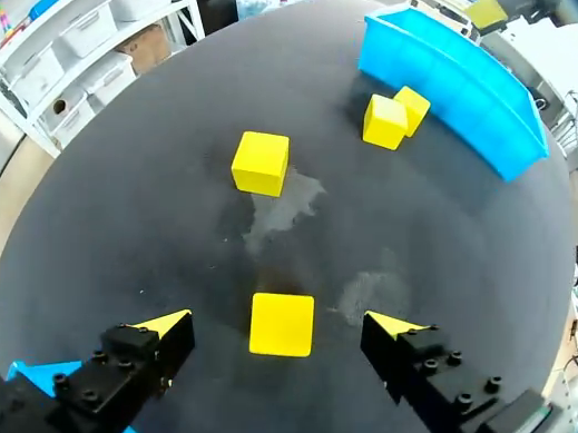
* **viewer distance to the yellow cube at 283,323 (cm):** 10.5
* **depth reading for the spot at 344,186 (cm):** 16.7
* **the spot at 258,183 distance from lens (cm):** 14.8
* **closest between the spot at 292,168 and the spot at 124,79:** spot at 292,168
* **the spot at 189,243 distance to camera (cm):** 14.7
* **the spot at 124,79 to the yellow cube at 283,323 dist (cm):** 143.6
* **the spot at 461,265 depth from viewpoint (cm):** 14.7
* **lens-to-spot at 219,159 distance (cm):** 17.2
